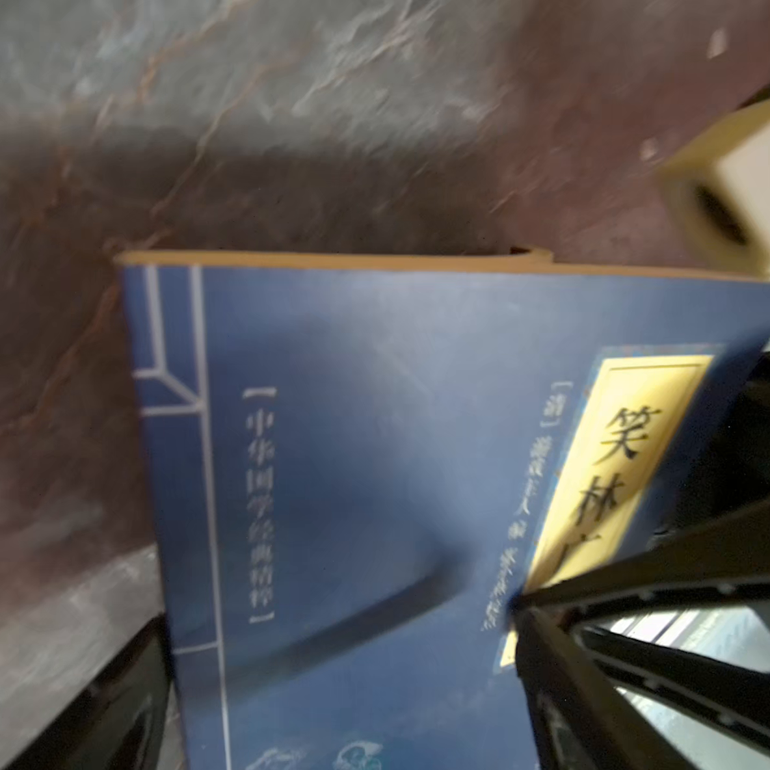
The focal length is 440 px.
Please tell me if, in the camera image, the end effector must shift up or down to be aimed at the book.
=> up
how far ahead along the gripper direction is the yellow label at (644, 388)
I need it in meters. Number only.
=> 0.025
Move the jaws to point at the yellow label: how far each way? I need it in meters. Number only. Use signs: + is right and up.
=> [0.067, 0.044]
Is the gripper currently to the right of the book, so that it must move left? Return a boolean.
=> false
